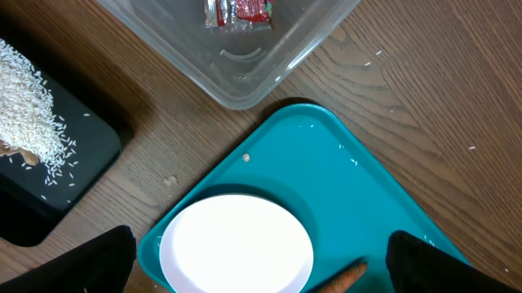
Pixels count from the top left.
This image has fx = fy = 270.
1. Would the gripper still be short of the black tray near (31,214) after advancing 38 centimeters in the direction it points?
No.
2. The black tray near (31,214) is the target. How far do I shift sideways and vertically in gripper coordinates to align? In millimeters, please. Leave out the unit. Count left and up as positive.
272, -136
